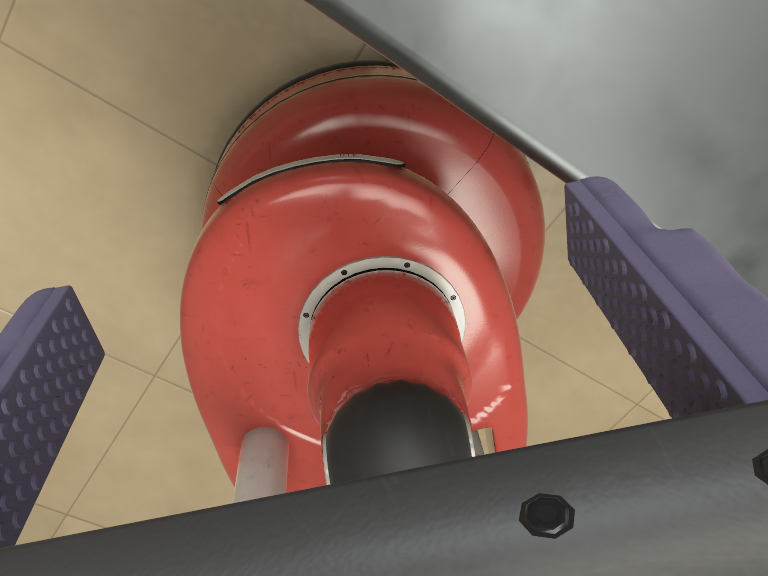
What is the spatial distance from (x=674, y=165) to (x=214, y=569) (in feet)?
0.773

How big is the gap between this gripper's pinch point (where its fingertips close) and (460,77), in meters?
0.107

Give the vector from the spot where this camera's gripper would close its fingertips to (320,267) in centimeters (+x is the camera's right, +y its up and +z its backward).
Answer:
(-4.6, 1.5, -47.5)

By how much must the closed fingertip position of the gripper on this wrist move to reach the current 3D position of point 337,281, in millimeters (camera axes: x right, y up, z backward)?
(-31, 2, -480)

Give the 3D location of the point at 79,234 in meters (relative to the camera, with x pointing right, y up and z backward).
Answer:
(-0.462, 0.081, -1.015)

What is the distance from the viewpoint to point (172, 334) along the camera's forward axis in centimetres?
111.9

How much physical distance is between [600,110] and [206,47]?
0.773m

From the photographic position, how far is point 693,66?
0.754 feet

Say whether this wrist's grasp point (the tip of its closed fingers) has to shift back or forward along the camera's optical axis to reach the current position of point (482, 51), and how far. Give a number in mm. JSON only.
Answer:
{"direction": "forward", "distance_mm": 70}

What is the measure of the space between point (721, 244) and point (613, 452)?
23.6 cm

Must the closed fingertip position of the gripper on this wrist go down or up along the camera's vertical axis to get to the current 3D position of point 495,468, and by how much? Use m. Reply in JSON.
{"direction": "down", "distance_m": 0.021}

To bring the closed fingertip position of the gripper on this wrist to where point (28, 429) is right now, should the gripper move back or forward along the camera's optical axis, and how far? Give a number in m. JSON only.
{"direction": "back", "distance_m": 0.030}

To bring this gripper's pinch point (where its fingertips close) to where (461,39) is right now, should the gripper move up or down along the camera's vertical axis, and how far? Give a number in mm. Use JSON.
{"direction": "up", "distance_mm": 78}

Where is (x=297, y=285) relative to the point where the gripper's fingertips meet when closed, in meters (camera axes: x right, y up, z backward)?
(-0.069, -0.001, -0.483)

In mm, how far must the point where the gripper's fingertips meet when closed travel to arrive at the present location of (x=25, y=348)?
62

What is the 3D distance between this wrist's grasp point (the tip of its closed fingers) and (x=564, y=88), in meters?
0.127

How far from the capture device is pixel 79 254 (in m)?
1.032

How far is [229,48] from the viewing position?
35.27 inches

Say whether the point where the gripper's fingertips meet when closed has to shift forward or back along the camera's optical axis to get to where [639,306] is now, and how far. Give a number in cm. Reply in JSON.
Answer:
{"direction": "back", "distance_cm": 4.0}

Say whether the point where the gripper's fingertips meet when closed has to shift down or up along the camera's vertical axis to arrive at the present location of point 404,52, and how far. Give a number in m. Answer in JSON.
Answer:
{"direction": "up", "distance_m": 0.074}
